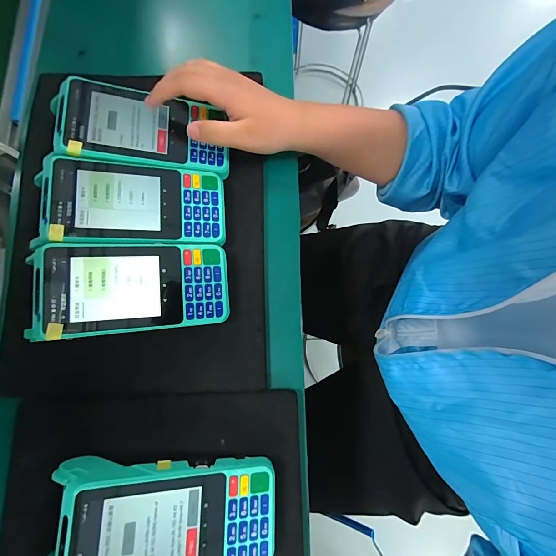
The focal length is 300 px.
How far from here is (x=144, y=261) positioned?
10.17 inches

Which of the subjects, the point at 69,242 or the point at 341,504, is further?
the point at 341,504

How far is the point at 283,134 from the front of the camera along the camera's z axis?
0.295m

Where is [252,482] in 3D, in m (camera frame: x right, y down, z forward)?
(-0.020, 0.162, 0.240)

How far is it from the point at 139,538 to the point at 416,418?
215mm

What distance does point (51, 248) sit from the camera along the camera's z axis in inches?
9.35

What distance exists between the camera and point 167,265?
264 millimetres

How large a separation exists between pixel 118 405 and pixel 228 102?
0.287 meters

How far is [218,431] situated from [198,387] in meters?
0.042

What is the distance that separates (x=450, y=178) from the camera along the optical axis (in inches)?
12.80

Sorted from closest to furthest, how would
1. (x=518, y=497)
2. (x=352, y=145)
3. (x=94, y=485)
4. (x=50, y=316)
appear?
(x=518, y=497), (x=94, y=485), (x=50, y=316), (x=352, y=145)

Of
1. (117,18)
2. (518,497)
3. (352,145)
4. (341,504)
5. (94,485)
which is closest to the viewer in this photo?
(518,497)

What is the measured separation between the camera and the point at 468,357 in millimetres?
198

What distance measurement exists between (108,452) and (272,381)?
0.496 feet

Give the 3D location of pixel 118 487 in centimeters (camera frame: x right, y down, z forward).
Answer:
(-11.2, 14.7, 21.1)

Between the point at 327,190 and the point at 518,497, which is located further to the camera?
the point at 327,190

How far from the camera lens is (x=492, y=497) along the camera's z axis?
0.176 metres

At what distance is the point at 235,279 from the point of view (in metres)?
0.304

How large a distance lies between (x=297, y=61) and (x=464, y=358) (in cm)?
156.5

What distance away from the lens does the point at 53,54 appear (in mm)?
475

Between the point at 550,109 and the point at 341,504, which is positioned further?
the point at 341,504

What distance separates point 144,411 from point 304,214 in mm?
480

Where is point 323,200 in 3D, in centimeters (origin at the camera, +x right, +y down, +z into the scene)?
(9.6, -16.2, 63.7)
